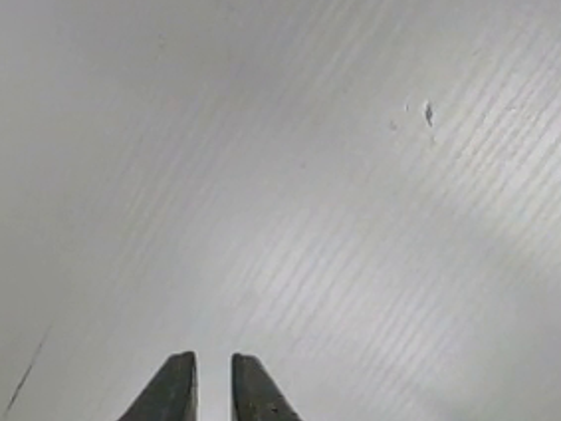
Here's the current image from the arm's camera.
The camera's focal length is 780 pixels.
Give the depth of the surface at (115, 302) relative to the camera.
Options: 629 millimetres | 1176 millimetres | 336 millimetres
336 millimetres
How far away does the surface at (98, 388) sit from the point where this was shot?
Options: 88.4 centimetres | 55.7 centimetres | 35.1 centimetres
35.1 centimetres
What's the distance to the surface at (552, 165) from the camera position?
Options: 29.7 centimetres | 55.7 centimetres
29.7 centimetres
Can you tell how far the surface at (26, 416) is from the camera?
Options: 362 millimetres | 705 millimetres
362 millimetres
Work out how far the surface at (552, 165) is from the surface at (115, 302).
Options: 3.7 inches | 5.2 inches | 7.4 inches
7.4 inches
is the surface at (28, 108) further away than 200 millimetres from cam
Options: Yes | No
Yes
